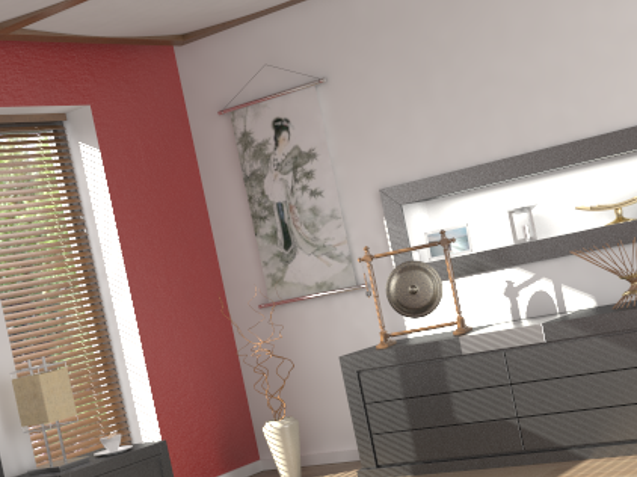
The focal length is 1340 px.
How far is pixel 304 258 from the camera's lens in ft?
23.5

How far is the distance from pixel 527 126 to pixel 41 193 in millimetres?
2415

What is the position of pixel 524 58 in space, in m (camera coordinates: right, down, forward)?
(0.95, -0.83, 6.44)

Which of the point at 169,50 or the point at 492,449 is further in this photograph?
the point at 169,50

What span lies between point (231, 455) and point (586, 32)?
2859 millimetres

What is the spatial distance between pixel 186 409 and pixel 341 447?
0.86 meters

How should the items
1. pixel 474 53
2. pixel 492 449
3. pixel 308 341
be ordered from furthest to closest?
pixel 308 341, pixel 474 53, pixel 492 449

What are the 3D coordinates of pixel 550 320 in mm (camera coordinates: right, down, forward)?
(1010, 365, 5978)

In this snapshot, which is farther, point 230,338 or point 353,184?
point 230,338

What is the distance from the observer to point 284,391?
733 cm

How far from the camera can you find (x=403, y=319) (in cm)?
690

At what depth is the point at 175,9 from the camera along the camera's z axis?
241 inches

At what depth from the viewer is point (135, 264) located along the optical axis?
6.88 m

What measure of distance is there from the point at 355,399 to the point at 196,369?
3.58 feet

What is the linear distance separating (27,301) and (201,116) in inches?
63.6

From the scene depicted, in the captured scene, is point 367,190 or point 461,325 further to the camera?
point 367,190

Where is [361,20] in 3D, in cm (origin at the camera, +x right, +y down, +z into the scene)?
(21, -109, 688)

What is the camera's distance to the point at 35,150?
21.9 ft

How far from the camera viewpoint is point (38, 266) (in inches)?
258

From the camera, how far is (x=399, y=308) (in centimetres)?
649

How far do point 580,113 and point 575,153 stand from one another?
179 mm

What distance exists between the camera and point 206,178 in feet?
24.5

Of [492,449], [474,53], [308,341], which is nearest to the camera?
[492,449]
